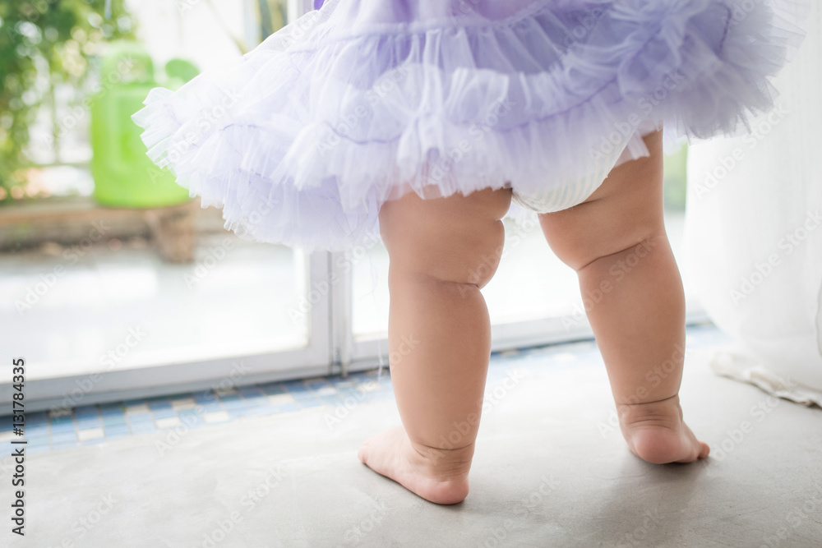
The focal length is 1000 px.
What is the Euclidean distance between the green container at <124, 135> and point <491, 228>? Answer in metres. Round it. 0.9
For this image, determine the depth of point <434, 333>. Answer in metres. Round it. 1.4
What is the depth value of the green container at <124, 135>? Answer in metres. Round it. 2.0
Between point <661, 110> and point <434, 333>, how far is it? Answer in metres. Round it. 0.4
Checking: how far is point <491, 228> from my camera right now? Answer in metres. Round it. 1.4
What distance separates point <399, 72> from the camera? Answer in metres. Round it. 1.2
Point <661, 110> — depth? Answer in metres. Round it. 1.3
